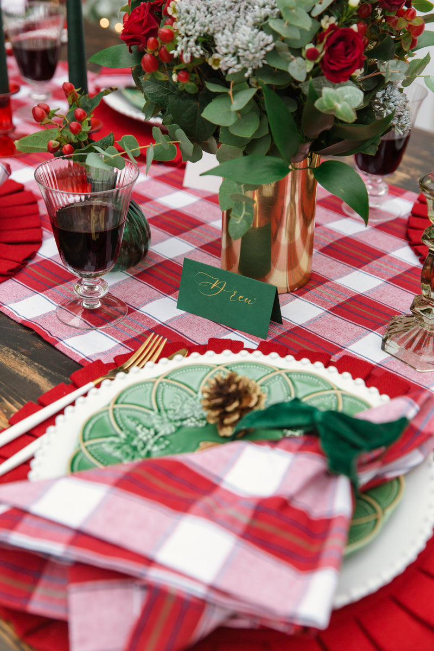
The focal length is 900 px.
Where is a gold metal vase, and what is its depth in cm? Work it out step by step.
Location: (277, 232)
Opposite edges: (256, 279), (312, 154)
Span in the image = sqrt((312 - 256)^2 + (279 - 154)^2) = 137 px
True span ≈ 12.7 cm
Depth = focal length * true span / span in the image = 900 * 12.7 / 137 = 83.4 cm
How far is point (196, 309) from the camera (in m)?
0.843
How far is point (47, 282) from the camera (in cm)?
89.2
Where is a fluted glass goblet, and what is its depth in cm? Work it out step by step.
Location: (88, 230)
Opposite edges: (82, 155), (94, 326)
Span in the image = sqrt((94 - 82)^2 + (326 - 155)^2) = 171 px
True span ≈ 15.5 cm
Depth = focal length * true span / span in the image = 900 * 15.5 / 171 = 81.6 cm
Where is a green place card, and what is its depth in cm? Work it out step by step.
Location: (228, 298)
Opposite edges: (181, 280), (281, 319)
Span in the image = sqrt((281 - 181)^2 + (319 - 280)^2) = 107 px
True span ≈ 9.8 cm
Depth = focal length * true span / span in the image = 900 * 9.8 / 107 = 82.4 cm
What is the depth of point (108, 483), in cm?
57.3
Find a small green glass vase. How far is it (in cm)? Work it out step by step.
Location: (133, 238)
Opposite edges: (127, 268), (139, 205)
Span in the image = sqrt((139 - 127)^2 + (268 - 205)^2) = 64 px
True span ≈ 6.3 cm
Depth = focal length * true span / span in the image = 900 * 6.3 / 64 = 88.6 cm
